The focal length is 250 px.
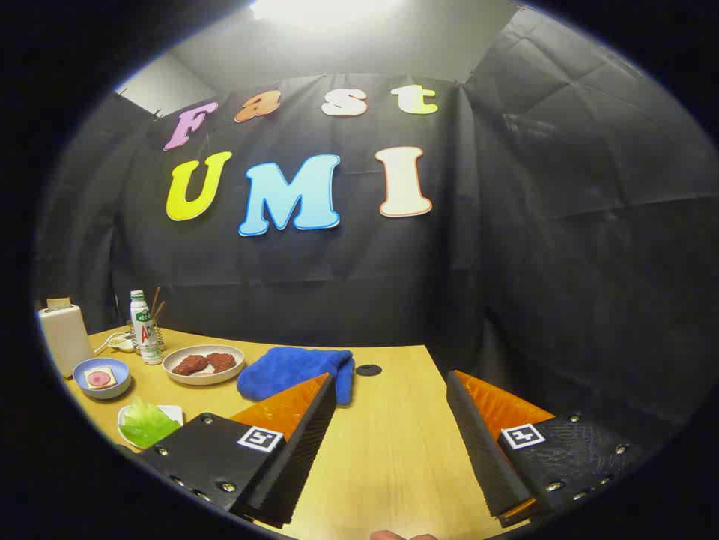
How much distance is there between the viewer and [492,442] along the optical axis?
5.7cm

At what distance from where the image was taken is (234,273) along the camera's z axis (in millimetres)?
762

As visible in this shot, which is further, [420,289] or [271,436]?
[420,289]

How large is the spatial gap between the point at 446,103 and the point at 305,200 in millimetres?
767

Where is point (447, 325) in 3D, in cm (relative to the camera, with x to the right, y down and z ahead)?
(29.1, 21.2, 76.4)

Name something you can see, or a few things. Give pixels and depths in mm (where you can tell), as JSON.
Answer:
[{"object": "brown bread slice", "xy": [58, 303]}, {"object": "blue bowl", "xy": [101, 376]}, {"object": "wooden table", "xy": [387, 457], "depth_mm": 203}, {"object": "round plate", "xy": [204, 364], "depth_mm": 447}, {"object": "pale toaster", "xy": [64, 339]}, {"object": "bottle", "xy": [144, 328]}]

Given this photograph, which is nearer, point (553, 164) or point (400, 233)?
point (553, 164)

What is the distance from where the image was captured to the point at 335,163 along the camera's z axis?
30.84 inches

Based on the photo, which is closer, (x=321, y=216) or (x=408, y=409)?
(x=408, y=409)

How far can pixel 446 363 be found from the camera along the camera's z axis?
0.759 m

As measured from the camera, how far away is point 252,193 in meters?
0.778

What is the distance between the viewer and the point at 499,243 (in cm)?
65.3

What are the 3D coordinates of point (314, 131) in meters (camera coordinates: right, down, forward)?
(-0.195, -0.606, 0.794)

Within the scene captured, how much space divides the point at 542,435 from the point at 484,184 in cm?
84.9

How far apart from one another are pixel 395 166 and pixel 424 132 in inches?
9.38

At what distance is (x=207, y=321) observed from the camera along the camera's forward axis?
748 millimetres

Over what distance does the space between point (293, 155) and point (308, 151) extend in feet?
0.196

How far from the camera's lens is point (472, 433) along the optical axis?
0.244ft
